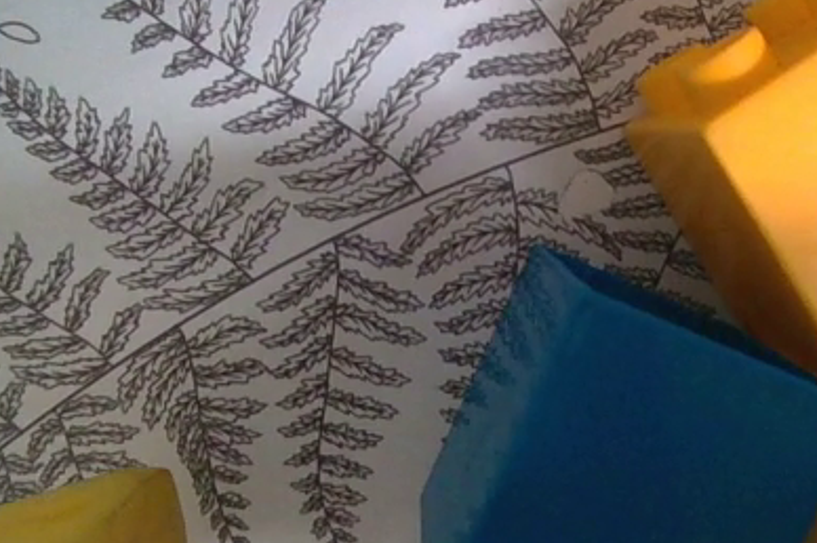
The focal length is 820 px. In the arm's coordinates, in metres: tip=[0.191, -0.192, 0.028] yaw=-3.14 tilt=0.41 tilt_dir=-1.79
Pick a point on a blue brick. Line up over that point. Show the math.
Blue brick: pixel (636, 468)
Where the gripper would land: (484, 501)
Error right in the image ≈ 0.013 m
Error up in the image ≈ 0.009 m
Image right, in the arm's axes = (cos(yaw), sin(yaw)) = (cos(-3.14), sin(-3.14)) = (-1.000, -0.002)
Image up, in the arm's axes = (-sin(yaw), cos(yaw)) = (0.002, -1.000)
Move = error right · image right + error up · image up = 0.013 · (-1.000, -0.002) + 0.009 · (0.002, -1.000) = (-0.013, -0.009) m
New position = tip + move = (0.191, -0.192) + (-0.013, -0.009) = (0.178, -0.201) m
Length of the move = √((-0.013)² + (-0.009)²) = 0.016 m
Lined up before moving (within 0.02 m)? 0.016 < 0.02, so yes
